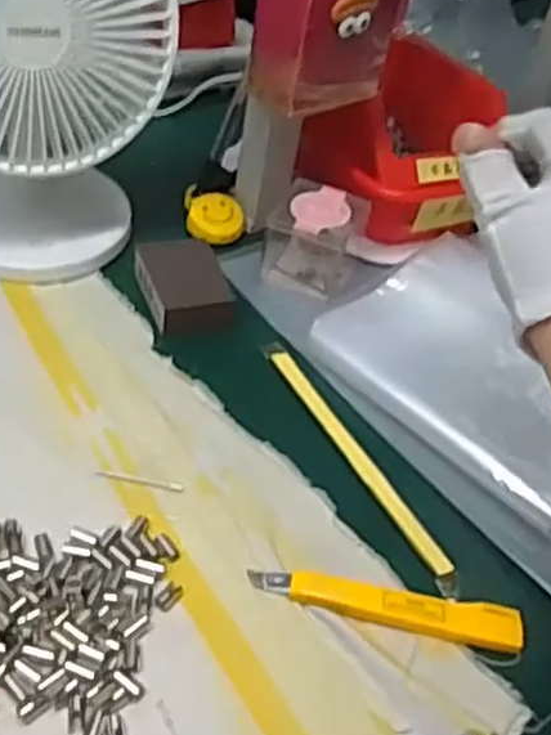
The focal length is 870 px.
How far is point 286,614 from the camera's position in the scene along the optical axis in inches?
16.65

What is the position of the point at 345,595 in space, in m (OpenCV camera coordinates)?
(0.033, 0.113, 0.429)

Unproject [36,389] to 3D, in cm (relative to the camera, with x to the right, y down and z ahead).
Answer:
(-14.3, 1.3, 50.7)

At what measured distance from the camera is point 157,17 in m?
0.519

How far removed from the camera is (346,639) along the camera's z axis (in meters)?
0.416

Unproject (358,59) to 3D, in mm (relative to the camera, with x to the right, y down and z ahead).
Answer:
(48, -187, 553)

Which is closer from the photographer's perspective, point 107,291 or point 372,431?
point 372,431

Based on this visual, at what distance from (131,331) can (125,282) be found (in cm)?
5.1

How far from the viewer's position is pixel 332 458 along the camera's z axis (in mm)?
506

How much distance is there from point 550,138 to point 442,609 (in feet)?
0.742

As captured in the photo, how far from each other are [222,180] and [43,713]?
42.6cm

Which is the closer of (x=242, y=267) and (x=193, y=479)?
(x=193, y=479)

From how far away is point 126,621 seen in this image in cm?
40.4

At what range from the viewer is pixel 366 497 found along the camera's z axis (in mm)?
487

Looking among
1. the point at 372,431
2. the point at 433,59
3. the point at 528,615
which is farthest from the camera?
the point at 433,59

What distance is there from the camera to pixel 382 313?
0.572 meters

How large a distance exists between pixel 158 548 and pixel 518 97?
0.545m

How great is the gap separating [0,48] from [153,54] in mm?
91

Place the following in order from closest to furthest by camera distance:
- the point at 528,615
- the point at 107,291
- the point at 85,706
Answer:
the point at 85,706
the point at 528,615
the point at 107,291

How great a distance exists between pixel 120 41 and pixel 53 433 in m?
0.234

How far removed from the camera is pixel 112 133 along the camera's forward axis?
536 mm

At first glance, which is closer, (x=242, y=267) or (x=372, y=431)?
(x=372, y=431)

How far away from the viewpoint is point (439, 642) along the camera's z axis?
42.7 centimetres
